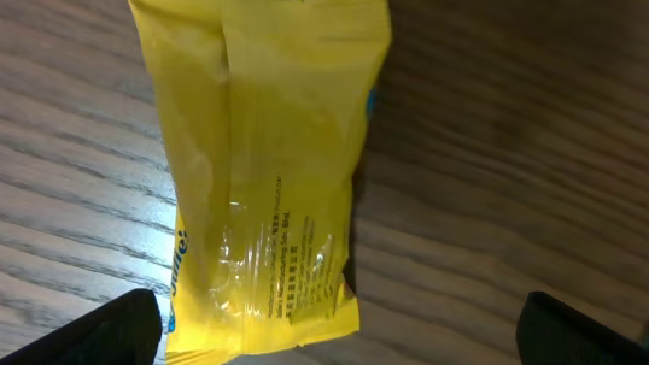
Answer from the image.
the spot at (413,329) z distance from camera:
14.7 cm
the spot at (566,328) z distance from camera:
7.5 cm
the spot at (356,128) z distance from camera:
10.1 cm
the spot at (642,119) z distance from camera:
12.7 cm
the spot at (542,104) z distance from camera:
12.4 cm
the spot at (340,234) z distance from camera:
10.6 cm
